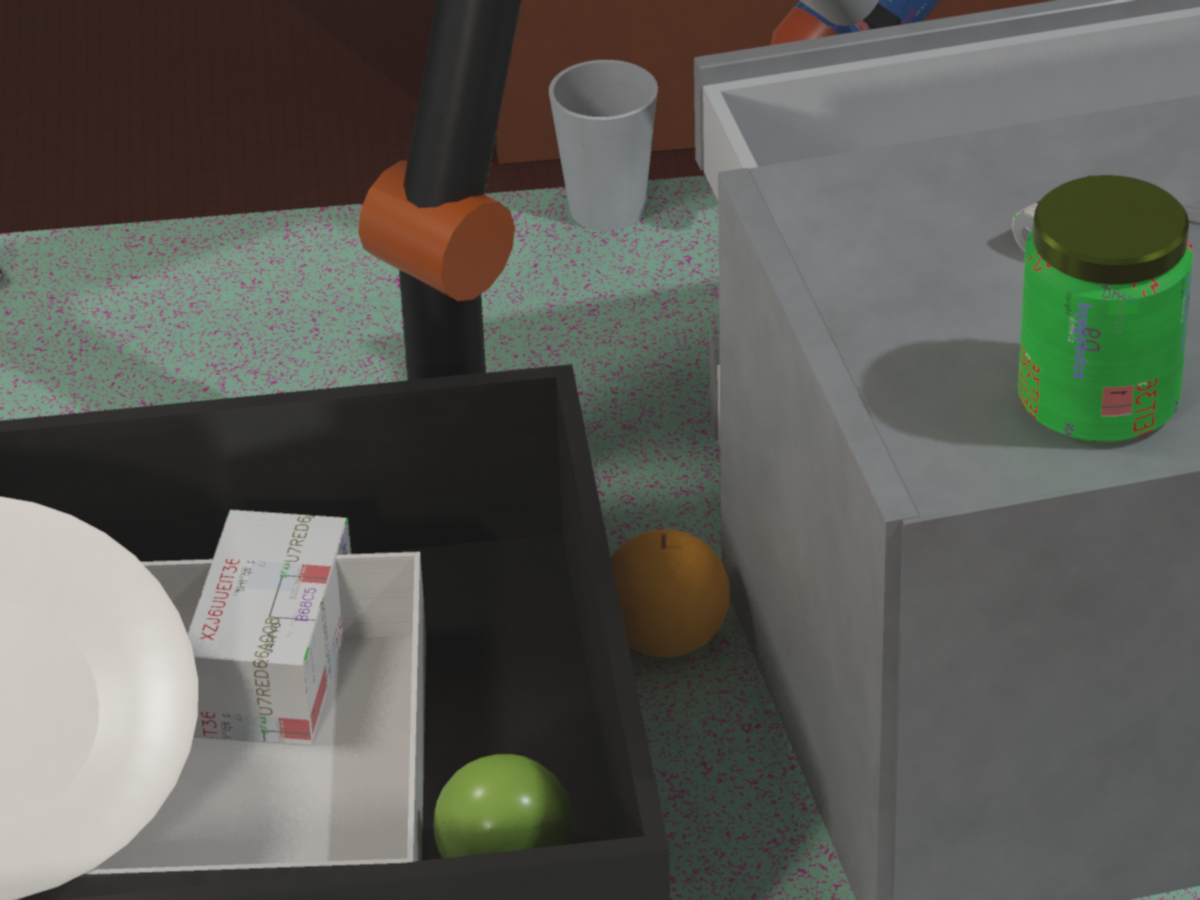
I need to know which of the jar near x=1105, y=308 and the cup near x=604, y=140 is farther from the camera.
The cup
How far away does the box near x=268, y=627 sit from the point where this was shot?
207 cm
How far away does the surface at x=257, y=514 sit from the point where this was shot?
215 cm
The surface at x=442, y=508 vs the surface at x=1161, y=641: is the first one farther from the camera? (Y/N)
Y
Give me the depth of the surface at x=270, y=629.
207 cm
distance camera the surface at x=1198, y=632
187 cm
